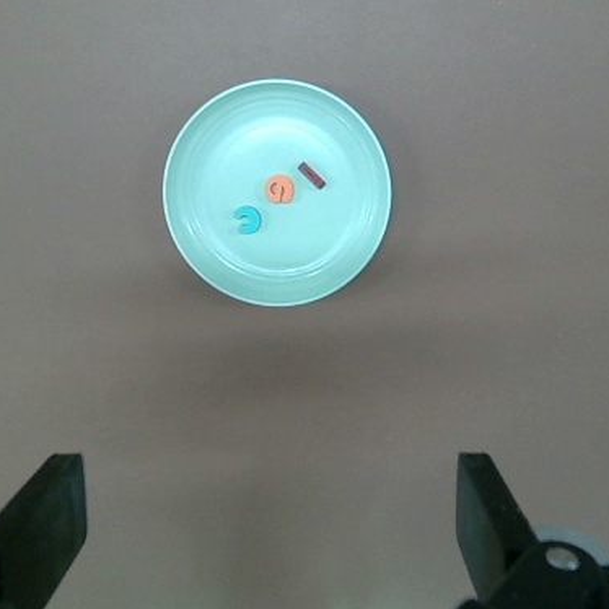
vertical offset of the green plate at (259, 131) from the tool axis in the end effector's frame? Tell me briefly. Shift 11.3 cm up.
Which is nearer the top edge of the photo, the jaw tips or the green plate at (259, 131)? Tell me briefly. The green plate at (259, 131) is closer to the top edge than the jaw tips.
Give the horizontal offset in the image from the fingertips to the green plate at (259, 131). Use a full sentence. The arm's lateral step to align the jaws with the green plate at (259, 131) is 3.7 cm left.
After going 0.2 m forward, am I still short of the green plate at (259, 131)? Yep.
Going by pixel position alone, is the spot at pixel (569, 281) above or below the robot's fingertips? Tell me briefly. In the shot, the spot at pixel (569, 281) is above the robot's fingertips.
